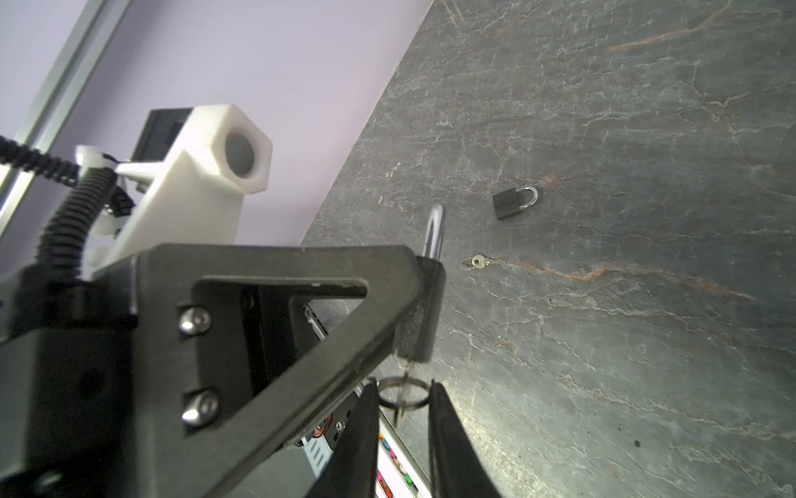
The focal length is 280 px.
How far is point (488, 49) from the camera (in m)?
0.461
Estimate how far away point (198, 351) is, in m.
0.074
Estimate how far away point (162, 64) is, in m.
0.425
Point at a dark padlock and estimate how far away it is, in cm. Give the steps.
Pixel: (507, 203)
Edges: (494, 208), (537, 192)
Span in pixels = √((537 - 494)² + (208 - 192)²) = 46 px
Physical span ≈ 5.3 cm
Depth = focal length × physical span / span in pixels = 280 × 5.3 / 46 = 32.3 cm
